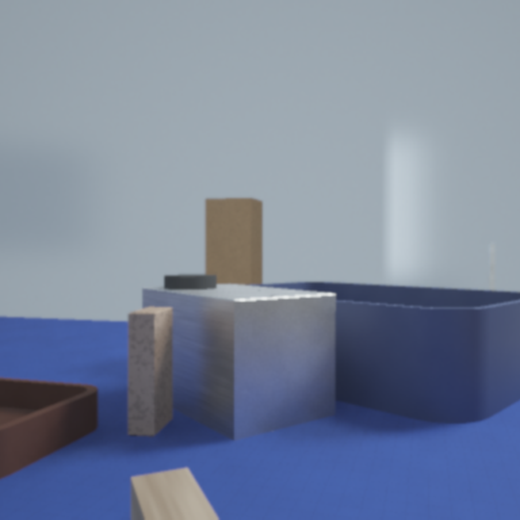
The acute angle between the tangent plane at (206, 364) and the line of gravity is 0°.
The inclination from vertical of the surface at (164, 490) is 90°.
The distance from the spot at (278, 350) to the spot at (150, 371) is 0.07 meters.
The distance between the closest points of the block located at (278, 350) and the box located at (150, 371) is 0.01 meters.
